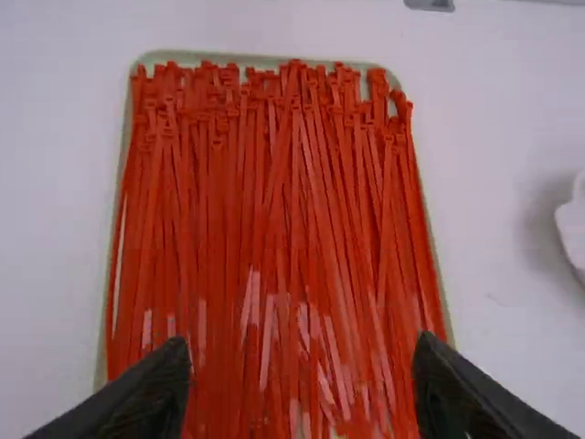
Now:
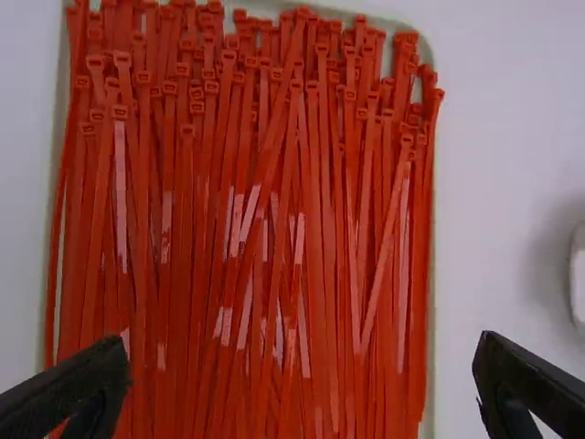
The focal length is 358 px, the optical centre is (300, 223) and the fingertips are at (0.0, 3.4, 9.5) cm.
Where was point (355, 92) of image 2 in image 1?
[342, 108]
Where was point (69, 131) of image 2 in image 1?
[131, 149]
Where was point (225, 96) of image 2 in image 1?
[243, 119]
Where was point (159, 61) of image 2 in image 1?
[194, 104]
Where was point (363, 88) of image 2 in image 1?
[347, 106]
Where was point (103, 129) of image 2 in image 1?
[155, 145]
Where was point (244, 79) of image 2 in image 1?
[256, 106]
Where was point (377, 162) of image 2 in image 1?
[368, 157]
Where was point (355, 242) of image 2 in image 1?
[358, 217]
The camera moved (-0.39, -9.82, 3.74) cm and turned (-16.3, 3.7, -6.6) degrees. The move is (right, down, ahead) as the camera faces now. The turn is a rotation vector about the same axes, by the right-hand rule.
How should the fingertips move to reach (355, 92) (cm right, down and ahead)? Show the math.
In image 1: (342, 108)
Lens distortion: small
With the camera's turn undone = (342, 108) rotated by (16.3, -3.7, 6.6) degrees = (344, -12)
Parallax in y = -12 - 92 = -104 px
Pixels from centre = -12 - 223 = -235 px
Depth = (focal length * move down - pixels from centre * move ahead) / parallax = (358 * (-9.82) - (-235) * 3.74) / (-104) = (-3515.56 - (-878.9)) / (-104) = -2636.66 / (-104) = 25.4 cm
Right of the camera = (x - centre x) * depth / focal length = (355 - 300) * 25.4 / 358 = 3.9 cm
Down from the camera = (y - centre y) * depth / focal length = (92 - 223) * 25.4 / 358 = -9.3 cm
Offset = (right, down, depth) - fingertips = (3.9, -9.3, 25.4) - (0.0, 3.4, 9.5) = (3.9, -12.7, 15.9) cm
Is that point where the fingertips would close? no
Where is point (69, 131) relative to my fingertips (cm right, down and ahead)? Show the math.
In image 1: (131, 149)
Lens distortion: small
With the camera's turn undone = (131, 149) rotated by (16.3, -3.7, 6.6) degrees = (97, 3)
Parallax in y = 3 - 131 = -128 px
Pixels from centre = 3 - 223 = -220 px
Depth = (focal length * move down - pixels from centre * move ahead) / parallax = (358 * (-9.82) - (-220) * 3.74) / (-128) = (-3515.56 - (-822.8)) / (-128) = -2692.76 / (-128) = 21.0 cm
Right of the camera ~ -13.7 cm
Down from the camera ~ -5.5 cm
Offset = (right, down, depth) - fingertips = (-13.7, -5.5, 21.0) - (0.0, 3.4, 9.5) = (-13.7, -8.9, 11.5) cm
Is that point where the fingertips would close? no
